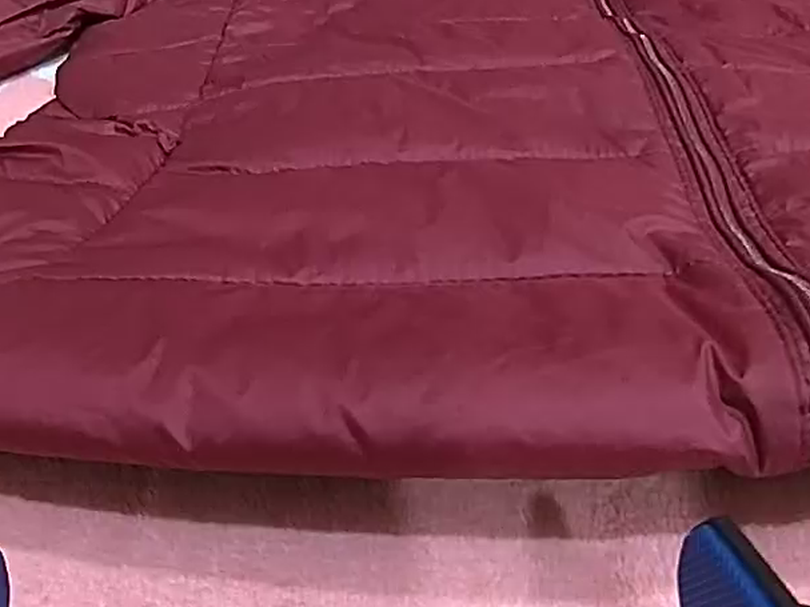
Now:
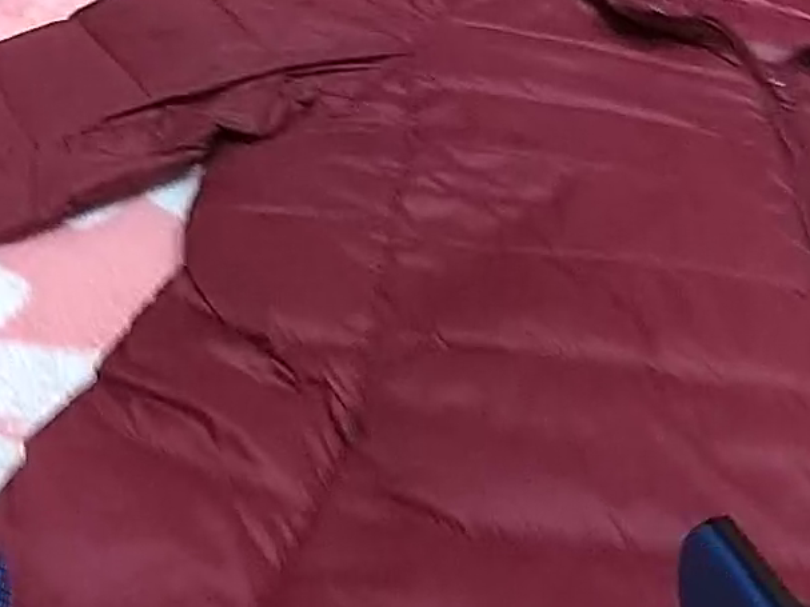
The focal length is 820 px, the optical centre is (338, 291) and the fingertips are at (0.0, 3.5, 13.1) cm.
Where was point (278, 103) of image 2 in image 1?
out of view
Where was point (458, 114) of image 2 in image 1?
out of view
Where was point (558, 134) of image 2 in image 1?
out of view
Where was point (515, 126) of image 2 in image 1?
out of view
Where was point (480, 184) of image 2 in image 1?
[295, 9]
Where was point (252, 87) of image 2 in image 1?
out of view
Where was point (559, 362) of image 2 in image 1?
[361, 108]
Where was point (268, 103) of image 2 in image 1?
out of view
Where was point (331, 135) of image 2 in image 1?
[173, 2]
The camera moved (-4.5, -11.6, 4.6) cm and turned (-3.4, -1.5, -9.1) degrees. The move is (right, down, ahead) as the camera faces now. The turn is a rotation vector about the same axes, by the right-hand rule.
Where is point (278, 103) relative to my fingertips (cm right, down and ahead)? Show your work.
Same point in image 1: out of view, so can't triangulate
Depth ~ 36.3 cm
Right of the camera ~ -2.7 cm
Down from the camera ~ -8.5 cm
From the fingertips = (right, down, depth) - fingertips = (-2.7, -8.5, 36.3) - (0.0, 3.5, 13.1) = (-2.7, -12.0, 23.2) cm
Would the fingertips close on that exact spot? no
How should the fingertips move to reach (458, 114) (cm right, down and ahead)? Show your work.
Same point in image 1: out of view, so can't triangulate
Depth ~ 36.1 cm
Right of the camera ~ 5.4 cm
Down from the camera ~ -8.0 cm
From the fingertips = (right, down, depth) - fingertips = (5.4, -8.0, 36.1) - (0.0, 3.5, 13.1) = (5.4, -11.5, 23.0) cm
Would the fingertips close on that exact spot? no
